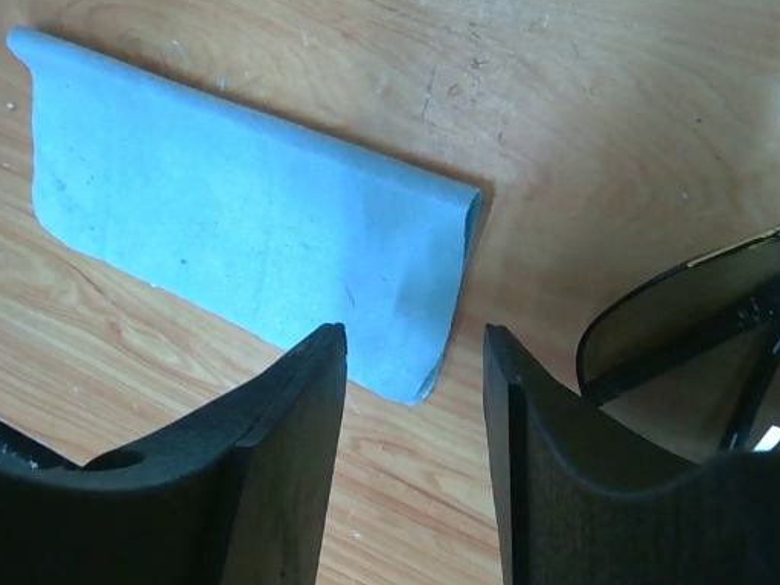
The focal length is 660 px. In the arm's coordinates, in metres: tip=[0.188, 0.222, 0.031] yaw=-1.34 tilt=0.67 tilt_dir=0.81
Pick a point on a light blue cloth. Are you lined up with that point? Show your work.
Light blue cloth: at (285, 227)
Where the gripper would land if lowered vertically: (438, 316)
Offset right in the image ≈ -0.043 m
Offset up in the image ≈ 0.018 m
Image right, in the arm's axes = (cos(yaw), sin(yaw)) = (cos(-1.34), sin(-1.34)) = (0.229, -0.973)
Image up, in the arm's axes = (-sin(yaw), cos(yaw)) = (0.973, 0.229)
Move = offset right * image right + offset up * image up = -0.043 * (0.229, -0.973) + 0.018 * (0.973, 0.229) = (0.008, 0.046) m
New position = tip + move = (0.188, 0.222) + (0.008, 0.046) = (0.196, 0.268) m
Distance to move = sqrt(0.008^2 + 0.046^2) = 0.047 m
Lined up (within 0.02 m)? 0.047 >= 0.02, so no
